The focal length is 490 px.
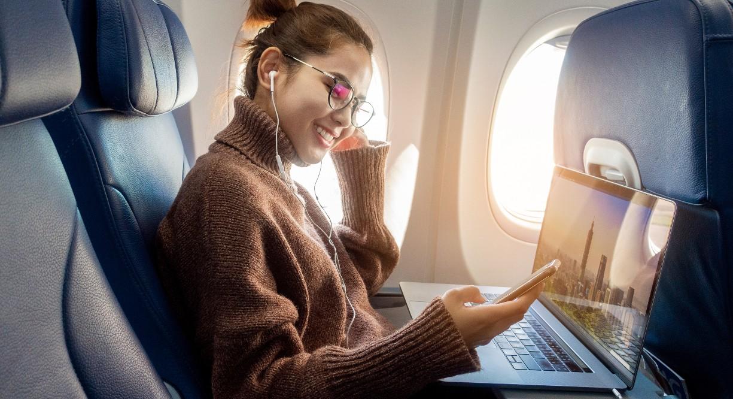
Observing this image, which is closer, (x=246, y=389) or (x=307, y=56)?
(x=246, y=389)

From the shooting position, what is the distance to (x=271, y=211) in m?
1.00

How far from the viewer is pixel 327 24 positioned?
3.93 feet

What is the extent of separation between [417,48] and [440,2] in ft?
0.56

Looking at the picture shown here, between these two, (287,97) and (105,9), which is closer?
(105,9)

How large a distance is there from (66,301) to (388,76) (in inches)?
52.3

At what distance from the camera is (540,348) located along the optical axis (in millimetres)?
1116

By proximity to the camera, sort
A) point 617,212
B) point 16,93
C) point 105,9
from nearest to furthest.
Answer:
point 16,93, point 105,9, point 617,212

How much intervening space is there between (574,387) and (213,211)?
754 millimetres

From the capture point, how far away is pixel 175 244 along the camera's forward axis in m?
0.93

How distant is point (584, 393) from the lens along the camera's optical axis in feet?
3.10

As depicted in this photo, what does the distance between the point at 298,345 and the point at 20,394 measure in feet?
1.48

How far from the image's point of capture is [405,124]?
183 centimetres

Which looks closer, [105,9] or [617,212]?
[105,9]

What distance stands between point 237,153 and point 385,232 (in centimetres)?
56

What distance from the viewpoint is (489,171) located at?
191cm

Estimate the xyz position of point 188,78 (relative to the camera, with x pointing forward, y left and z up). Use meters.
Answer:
(1.15, 0.41, 0.28)

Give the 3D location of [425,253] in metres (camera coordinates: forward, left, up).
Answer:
(2.02, -0.24, -0.22)

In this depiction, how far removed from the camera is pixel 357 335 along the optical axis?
1.21 meters

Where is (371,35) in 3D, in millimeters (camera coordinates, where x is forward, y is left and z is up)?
(1651, -16, 548)

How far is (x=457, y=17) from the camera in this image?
173 cm

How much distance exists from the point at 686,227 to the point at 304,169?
128cm

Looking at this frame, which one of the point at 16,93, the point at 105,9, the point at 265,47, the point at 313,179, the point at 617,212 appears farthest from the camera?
the point at 313,179
